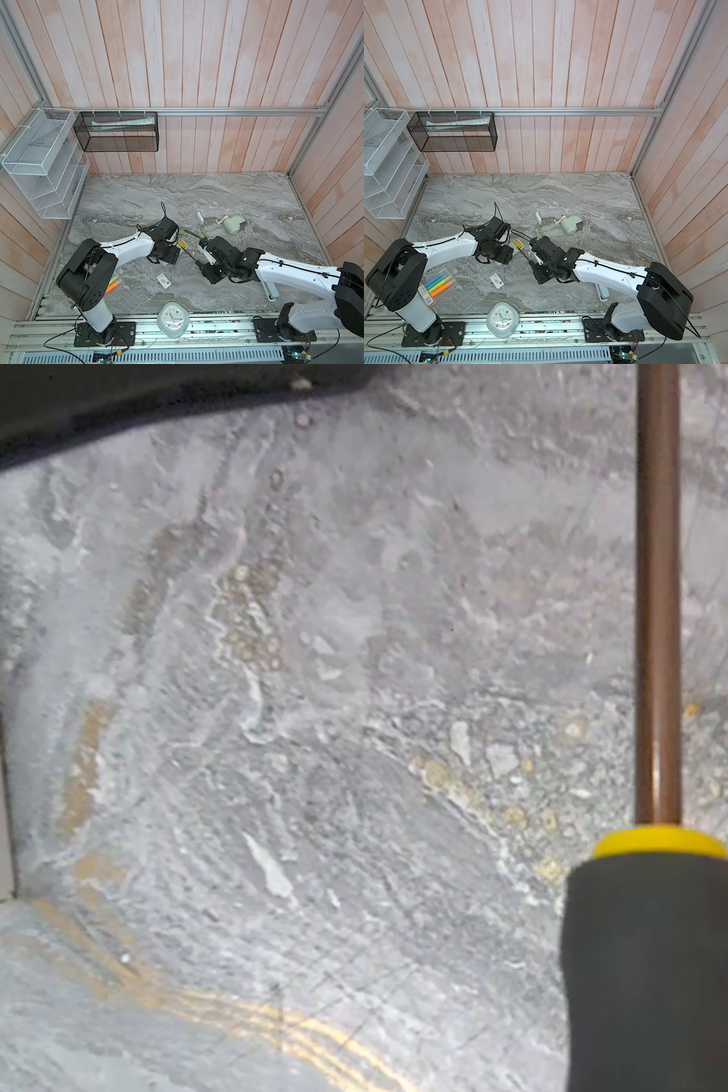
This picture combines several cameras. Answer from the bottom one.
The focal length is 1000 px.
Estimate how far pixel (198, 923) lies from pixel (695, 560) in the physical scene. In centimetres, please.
9.7 centimetres.
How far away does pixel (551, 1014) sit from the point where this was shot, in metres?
0.144 metres.
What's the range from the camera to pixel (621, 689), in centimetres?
14.4 centimetres.
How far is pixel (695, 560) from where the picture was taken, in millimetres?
140 millimetres.
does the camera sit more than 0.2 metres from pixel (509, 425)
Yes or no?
No.
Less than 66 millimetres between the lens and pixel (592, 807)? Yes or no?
No.
